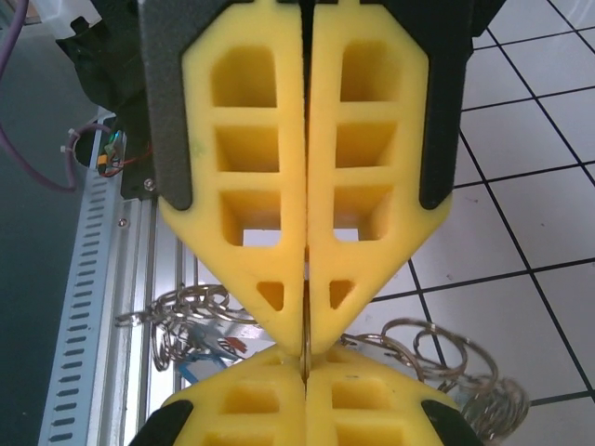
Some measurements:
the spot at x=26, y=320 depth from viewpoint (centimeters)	34.4
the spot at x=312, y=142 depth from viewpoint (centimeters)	6.3
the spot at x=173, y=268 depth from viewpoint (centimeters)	35.6
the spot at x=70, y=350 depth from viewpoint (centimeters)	32.6
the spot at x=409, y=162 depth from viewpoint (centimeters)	6.4
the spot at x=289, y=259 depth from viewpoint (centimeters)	6.6
